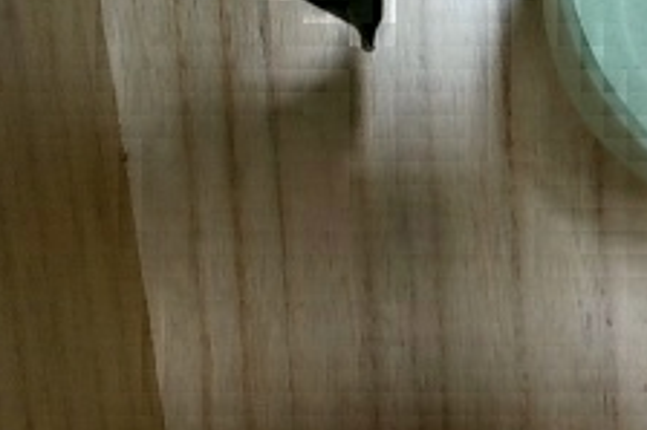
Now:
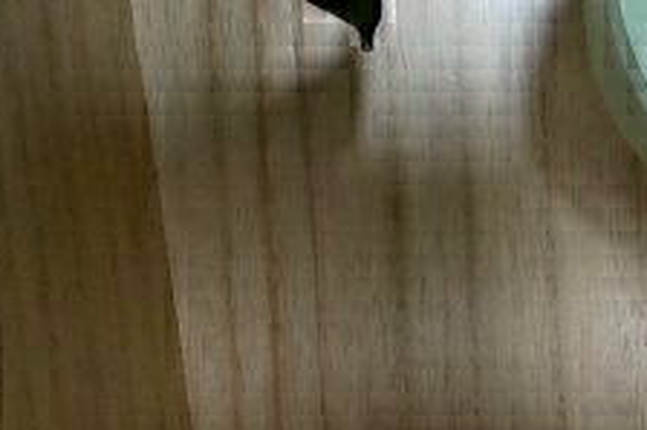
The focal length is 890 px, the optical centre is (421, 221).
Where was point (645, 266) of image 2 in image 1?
[606, 244]
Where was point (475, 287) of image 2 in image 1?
[440, 267]
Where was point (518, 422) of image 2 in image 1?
[483, 400]
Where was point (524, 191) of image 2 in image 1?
[488, 173]
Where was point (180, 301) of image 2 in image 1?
[149, 283]
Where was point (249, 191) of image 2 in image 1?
[217, 175]
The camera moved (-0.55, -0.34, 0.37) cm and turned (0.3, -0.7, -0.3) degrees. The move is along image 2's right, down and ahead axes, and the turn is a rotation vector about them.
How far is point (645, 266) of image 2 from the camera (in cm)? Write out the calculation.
Match in image 1: (606, 244)
Lens distortion: small
Without the rotation = (606, 244) rotated by (-0.3, 0.7, 0.3) degrees = (617, 250)
Shift in x = 617 - 645 = -28 px
Pixels from centre = 617 - 421 = 196 px
Depth = (focal length * move right - pixels from centre * move ahead) / shift = (890 * (-0.55) - 196 * 0.37) / (-28) = (-489.5 - 72.52) / (-28) = -562.02 / (-28) = 20.1 cm
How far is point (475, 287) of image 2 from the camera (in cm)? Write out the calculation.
Match in image 1: (440, 267)
Lens distortion: small
Without the rotation = (440, 267) rotated by (-0.3, 0.7, 0.3) degrees = (451, 272)
Shift in x = 451 - 475 = -24 px
Pixels from centre = 451 - 421 = 30 px
Depth = (focal length * move right - pixels from centre * move ahead) / shift = (890 * (-0.55) - 30 * 0.37) / (-24) = (-489.5 - 11.1) / (-24) = -500.6 / (-24) = 20.9 cm
